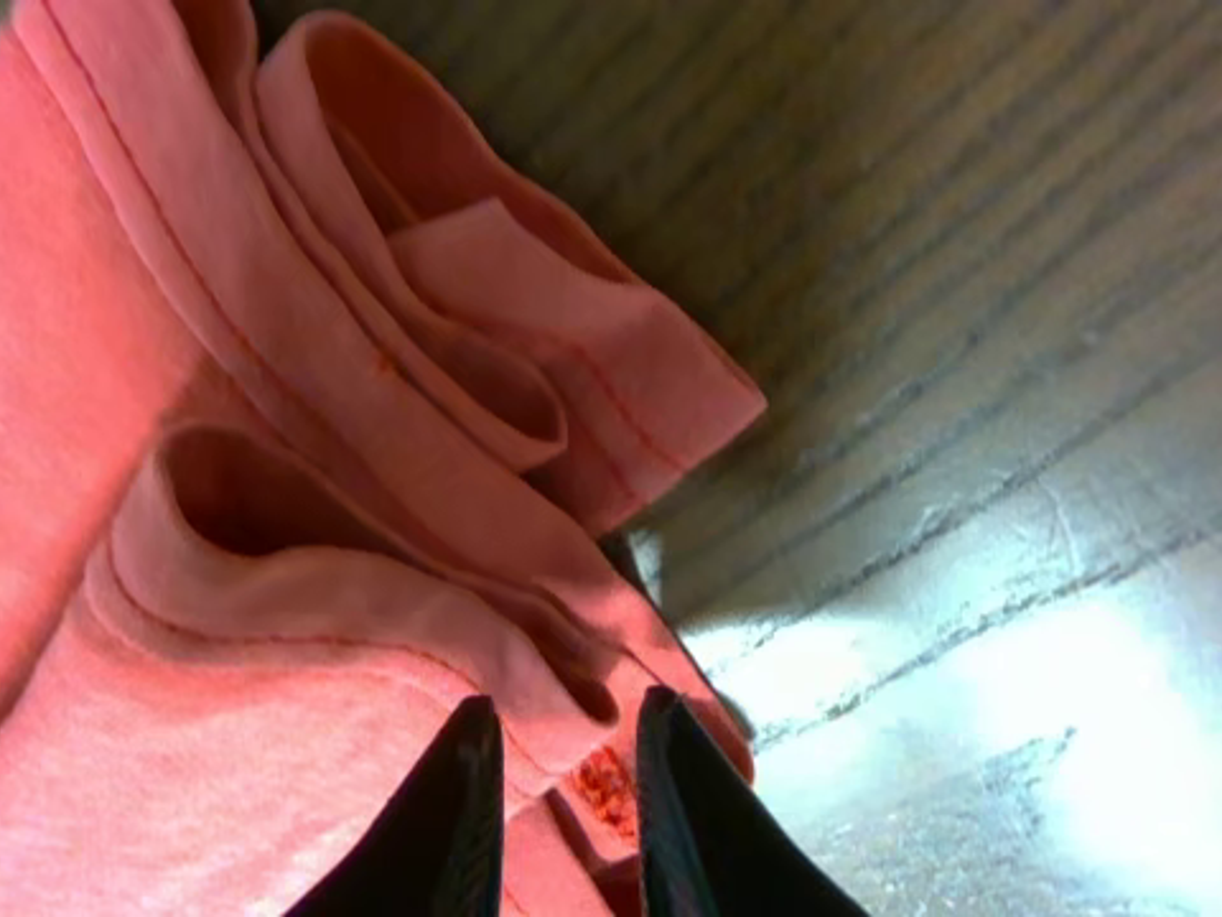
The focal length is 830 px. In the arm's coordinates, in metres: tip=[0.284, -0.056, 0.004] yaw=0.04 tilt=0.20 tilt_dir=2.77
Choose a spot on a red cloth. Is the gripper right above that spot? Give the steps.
Red cloth: at (210, 245)
Where the gripper would land: (569, 732)
Error right in the image ≈ -0.036 m
Error up in the image ≈ 0.056 m
Image right, in the arm's axes = (cos(yaw), sin(yaw)) = (cos(0.04), sin(0.04)) = (0.999, 0.040)
Image up, in the arm's axes = (-sin(yaw), cos(yaw)) = (-0.040, 0.999)
Move = error right × image right + error up × image up = -0.036 × (0.999, 0.040) + 0.056 × (-0.040, 0.999) = (-0.038, 0.055) m
Goal = tip + move = (0.284, -0.056) + (-0.038, 0.055) = (0.246, -0.001) m
Length of the move = √((-0.038)² + 0.055²) = 0.067 m
Lined up (within 0.02 m)? 0.067 ≥ 0.02, so no
